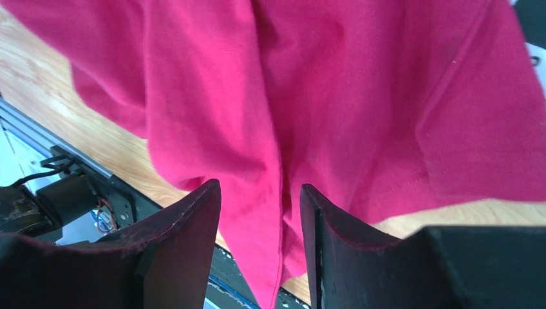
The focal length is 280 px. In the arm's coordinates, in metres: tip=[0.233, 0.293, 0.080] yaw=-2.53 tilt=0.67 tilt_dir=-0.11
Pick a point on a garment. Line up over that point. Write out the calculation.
Garment: pixel (366, 98)
Going straight down, the gripper lands at: (294, 155)
Error right in the picture ≈ 0.043 m
Error up in the picture ≈ 0.046 m
Picture right, in the arm's axes = (cos(yaw), sin(yaw)) = (cos(-2.53), sin(-2.53)) = (-0.819, -0.574)
Picture up, in the arm's axes = (-sin(yaw), cos(yaw)) = (0.574, -0.819)
Move = error right × picture right + error up × picture up = 0.043 × (-0.819, -0.574) + 0.046 × (0.574, -0.819) = (-0.009, -0.062) m
Target = tip + move = (0.233, 0.293) + (-0.009, -0.062) = (0.224, 0.231) m
Distance to move = √((-0.009)² + (-0.062)²) = 0.063 m
Lined up to begin with (within 0.02 m)? 0.063 ≥ 0.02, so no
